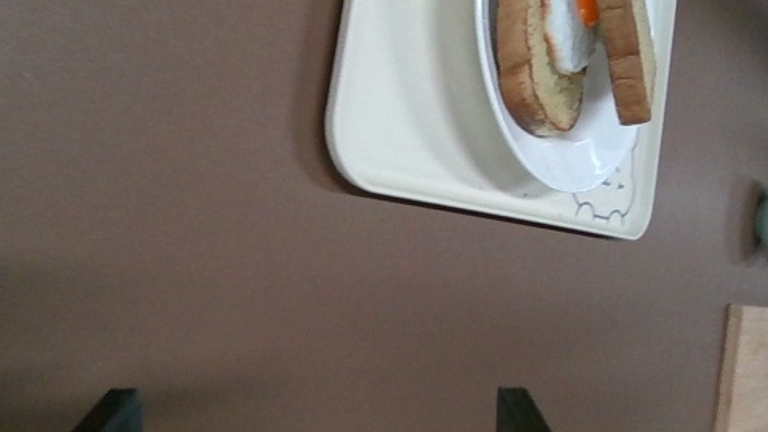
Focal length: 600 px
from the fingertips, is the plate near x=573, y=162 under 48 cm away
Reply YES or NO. YES
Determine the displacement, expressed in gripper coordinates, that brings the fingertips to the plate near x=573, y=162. right 15.5 cm / up 4.8 cm / forward 24.7 cm
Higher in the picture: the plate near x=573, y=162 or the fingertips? the plate near x=573, y=162
